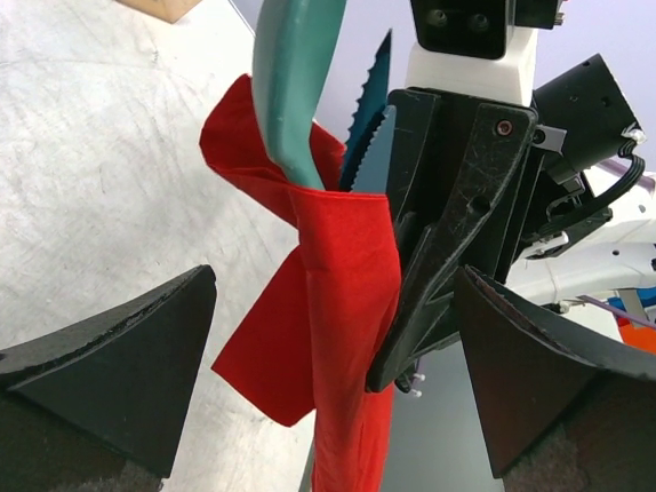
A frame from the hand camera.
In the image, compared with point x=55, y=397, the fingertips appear higher.
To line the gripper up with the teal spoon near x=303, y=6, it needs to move 0.2 cm to the left.
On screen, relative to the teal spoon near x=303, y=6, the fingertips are lower.
